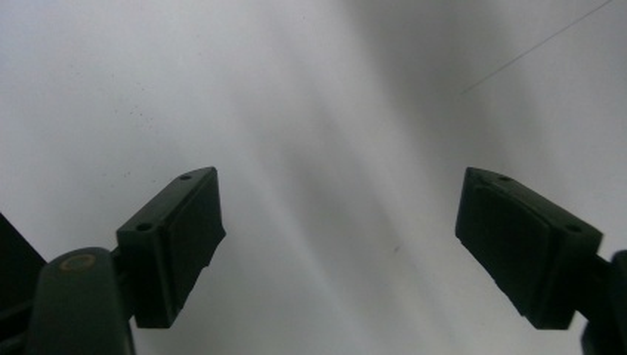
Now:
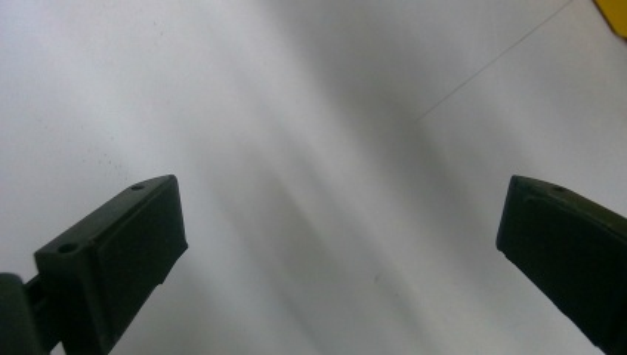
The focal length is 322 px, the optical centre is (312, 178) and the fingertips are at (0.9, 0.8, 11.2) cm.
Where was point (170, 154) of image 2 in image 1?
[200, 109]
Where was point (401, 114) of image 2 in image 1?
[450, 84]
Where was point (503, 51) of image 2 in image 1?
[582, 15]
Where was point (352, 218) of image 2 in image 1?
[380, 189]
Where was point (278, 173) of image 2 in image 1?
[309, 138]
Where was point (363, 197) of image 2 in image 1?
[393, 169]
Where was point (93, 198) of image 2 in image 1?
[127, 152]
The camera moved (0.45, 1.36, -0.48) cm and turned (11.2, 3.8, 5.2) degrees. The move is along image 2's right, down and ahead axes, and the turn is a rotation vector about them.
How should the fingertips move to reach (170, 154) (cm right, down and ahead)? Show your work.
In image 1: (200, 109)
Lens distortion: small
With the camera's turn undone = (200, 109) rotated by (-11.2, -3.8, -5.2) degrees = (175, 183)
Shift in y = 183 − 154 = 29 px
Pixels from centre = 183 − 178 = 5 px
Depth = (focal length × move down − pixels from centre × move ahead) ÷ shift = (322 × 1.36 − 5 × (-0.48)) ÷ 29 = (437.92 − (-2.4)) ÷ 29 = 440.32 ÷ 29 = 15.2 cm
Right of the camera = (x − centre x) × depth ÷ focal length = (170 − 312) × 15.2 ÷ 322 = -6.7 cm
Down from the camera = (y − centre y) × depth ÷ focal length = (154 − 178) × 15.2 ÷ 322 = -1.1 cm
From the fingertips = (right, down, depth) − fingertips = (-6.7, -1.1, 15.2) − (0.9, 0.8, 11.2) = (-7.6, -1.9, 4.0) cm
Between the fingers? no
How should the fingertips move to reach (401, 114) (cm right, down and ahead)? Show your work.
In image 1: (450, 84)
Lens distortion: small
With the camera's turn undone = (450, 84) rotated by (-11.2, -3.8, -5.2) degrees = (415, 141)
Shift in y = 141 − 114 = 27 px
Pixels from centre = 141 − 178 = -37 px
Depth = (focal length × move down − pixels from centre × move ahead) ÷ shift = (322 × 1.36 − (-37) × (-0.48)) ÷ 27 = (437.92 − 17.76) ÷ 27 = 420.16 ÷ 27 = 15.6 cm
Right of the camera = (x − centre x) × depth ÷ focal length = (401 − 312) × 15.6 ÷ 322 = 4.3 cm
Down from the camera = (y − centre y) × depth ÷ focal length = (114 − 178) × 15.6 ÷ 322 = -3.1 cm
From the fingertips = (right, down, depth) − fingertips = (4.3, -3.1, 15.6) − (0.9, 0.8, 11.2) = (3.4, -3.9, 4.4) cm
Between the fingers? no
